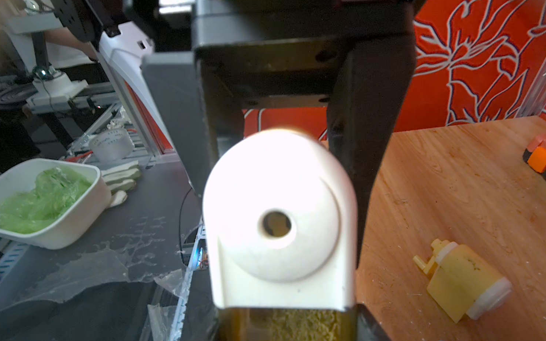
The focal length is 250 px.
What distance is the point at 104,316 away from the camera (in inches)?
14.95

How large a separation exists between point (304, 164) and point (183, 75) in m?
0.050

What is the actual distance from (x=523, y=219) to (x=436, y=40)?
1.307 feet

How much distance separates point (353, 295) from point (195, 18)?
9.5 cm

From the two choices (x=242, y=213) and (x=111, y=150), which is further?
(x=111, y=150)

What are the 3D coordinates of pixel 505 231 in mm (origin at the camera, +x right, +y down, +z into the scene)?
(392, 96, 387)

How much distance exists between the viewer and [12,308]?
41.2 centimetres

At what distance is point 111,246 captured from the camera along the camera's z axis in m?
0.475

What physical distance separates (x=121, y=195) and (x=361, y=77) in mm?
603

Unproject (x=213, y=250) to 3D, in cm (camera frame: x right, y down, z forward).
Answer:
(-1.7, 2.2, 7.2)

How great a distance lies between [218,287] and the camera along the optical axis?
74mm

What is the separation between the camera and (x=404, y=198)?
18.39 inches

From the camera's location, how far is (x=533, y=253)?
355mm

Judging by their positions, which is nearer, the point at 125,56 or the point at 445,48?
the point at 125,56

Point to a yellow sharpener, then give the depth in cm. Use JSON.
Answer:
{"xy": [467, 285], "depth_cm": 26.9}

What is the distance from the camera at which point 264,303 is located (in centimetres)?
7.3

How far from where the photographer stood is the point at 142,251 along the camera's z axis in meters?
0.456

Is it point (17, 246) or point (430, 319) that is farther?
point (17, 246)
